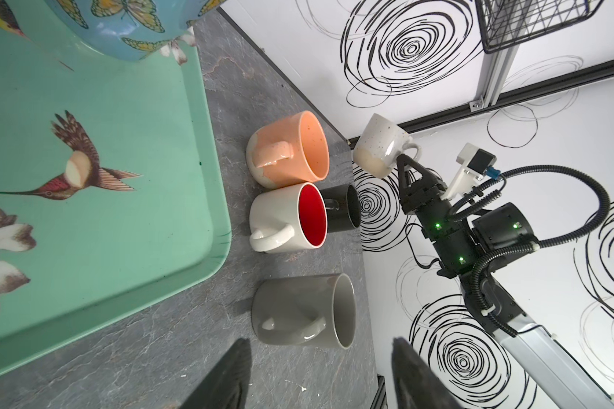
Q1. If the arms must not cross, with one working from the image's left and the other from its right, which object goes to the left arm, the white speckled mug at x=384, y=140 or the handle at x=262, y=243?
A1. The handle

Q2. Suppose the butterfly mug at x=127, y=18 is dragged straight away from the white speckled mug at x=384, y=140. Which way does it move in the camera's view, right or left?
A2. Left

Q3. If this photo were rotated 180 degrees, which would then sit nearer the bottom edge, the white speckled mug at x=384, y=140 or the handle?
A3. The white speckled mug

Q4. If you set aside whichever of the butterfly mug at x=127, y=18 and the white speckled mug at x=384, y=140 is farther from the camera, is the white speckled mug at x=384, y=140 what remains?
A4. No

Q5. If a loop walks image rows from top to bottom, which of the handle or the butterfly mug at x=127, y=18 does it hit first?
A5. The butterfly mug

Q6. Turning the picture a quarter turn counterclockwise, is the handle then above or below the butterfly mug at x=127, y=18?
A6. Above

